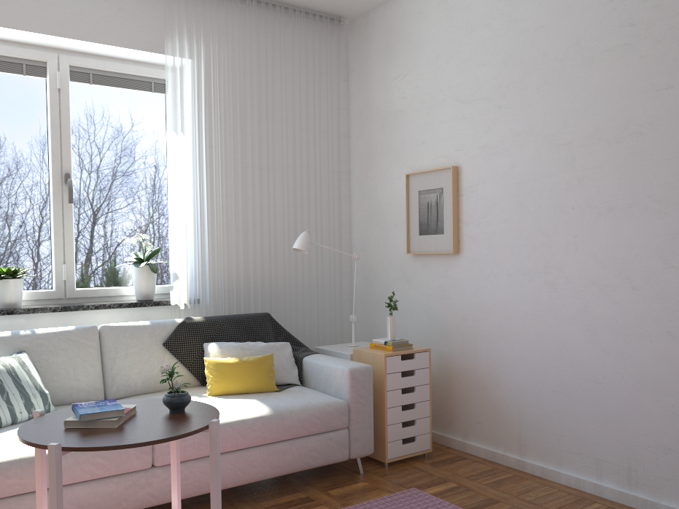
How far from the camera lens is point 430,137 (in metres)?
4.10

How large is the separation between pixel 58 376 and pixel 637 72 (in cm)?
314

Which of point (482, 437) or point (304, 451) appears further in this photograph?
point (482, 437)

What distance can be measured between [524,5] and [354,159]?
1677mm

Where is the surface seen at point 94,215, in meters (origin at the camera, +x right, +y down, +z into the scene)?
(-1.51, -0.24, 4.02)

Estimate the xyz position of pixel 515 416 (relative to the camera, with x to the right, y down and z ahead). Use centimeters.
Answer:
(98, 90, 355)

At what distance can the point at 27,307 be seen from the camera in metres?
3.61

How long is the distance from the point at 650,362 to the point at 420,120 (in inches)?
80.9

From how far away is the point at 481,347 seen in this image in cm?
376

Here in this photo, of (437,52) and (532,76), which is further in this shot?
(437,52)

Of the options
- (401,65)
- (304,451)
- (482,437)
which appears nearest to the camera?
(304,451)

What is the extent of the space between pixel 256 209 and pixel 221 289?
0.59 meters

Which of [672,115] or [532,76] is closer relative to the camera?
[672,115]

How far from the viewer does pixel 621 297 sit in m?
3.03

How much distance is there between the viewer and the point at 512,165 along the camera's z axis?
11.7 feet

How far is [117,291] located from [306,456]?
167 centimetres

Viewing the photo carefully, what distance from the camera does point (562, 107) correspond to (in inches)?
130

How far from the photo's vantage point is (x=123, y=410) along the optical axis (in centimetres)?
203

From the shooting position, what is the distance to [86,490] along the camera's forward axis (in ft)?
8.65

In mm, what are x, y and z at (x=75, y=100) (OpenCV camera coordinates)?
(-1600, -934, 3968)

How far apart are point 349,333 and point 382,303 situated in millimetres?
434

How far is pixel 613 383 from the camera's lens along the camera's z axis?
3.06 meters

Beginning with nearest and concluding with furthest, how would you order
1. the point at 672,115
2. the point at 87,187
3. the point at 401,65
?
the point at 672,115
the point at 87,187
the point at 401,65
